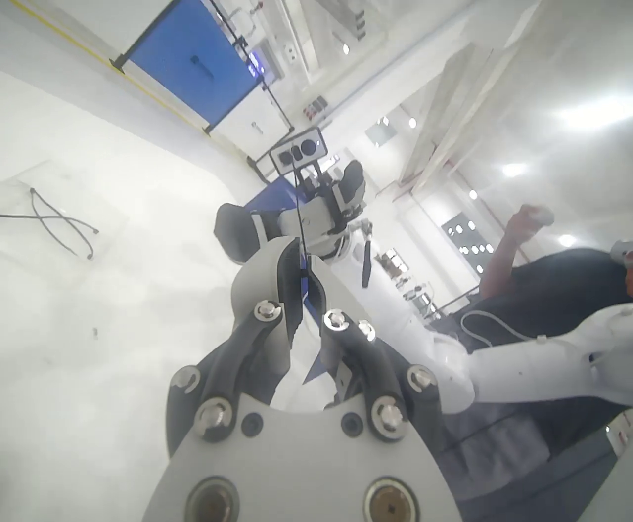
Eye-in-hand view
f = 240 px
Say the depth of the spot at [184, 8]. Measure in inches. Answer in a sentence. The depth of the spot at [184, 8] is 83.4 in.
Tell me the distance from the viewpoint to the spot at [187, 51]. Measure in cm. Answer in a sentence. The spot at [187, 51] sits 249.1 cm from the camera.
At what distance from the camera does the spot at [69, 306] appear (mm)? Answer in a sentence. The camera sees the spot at [69, 306] at a depth of 200 mm.
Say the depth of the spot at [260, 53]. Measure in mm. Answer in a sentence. The distance from the camera to the spot at [260, 53] is 4477 mm.
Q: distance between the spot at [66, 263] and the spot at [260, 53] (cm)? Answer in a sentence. The spot at [260, 53] lies at a distance from the spot at [66, 263] of about 594.8 cm.
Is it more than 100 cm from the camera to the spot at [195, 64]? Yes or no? yes
